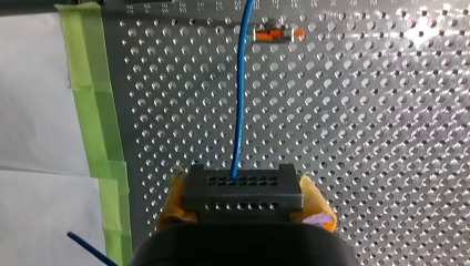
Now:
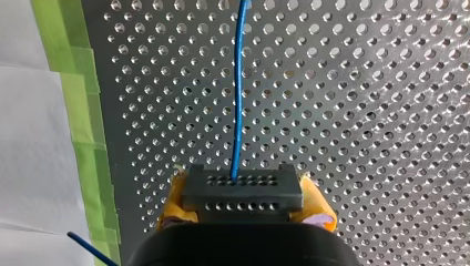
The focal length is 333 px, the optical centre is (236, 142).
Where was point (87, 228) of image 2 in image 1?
out of view
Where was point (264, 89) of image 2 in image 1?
hidden
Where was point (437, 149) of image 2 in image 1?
[390, 233]
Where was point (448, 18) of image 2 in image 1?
[384, 142]
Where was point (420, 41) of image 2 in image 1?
[367, 157]
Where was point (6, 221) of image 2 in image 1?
out of view
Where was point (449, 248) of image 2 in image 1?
out of view
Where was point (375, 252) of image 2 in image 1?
out of view
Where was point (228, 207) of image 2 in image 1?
moved
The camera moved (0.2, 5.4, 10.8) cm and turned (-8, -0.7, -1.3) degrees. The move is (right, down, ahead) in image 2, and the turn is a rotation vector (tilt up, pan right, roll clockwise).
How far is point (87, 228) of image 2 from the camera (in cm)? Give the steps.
Match in image 1: out of view, so can't triangulate
Estimated depth ~ 44.8 cm
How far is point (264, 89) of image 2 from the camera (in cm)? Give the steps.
Match in image 1: hidden, so can't triangulate
Estimated depth ~ 32.5 cm
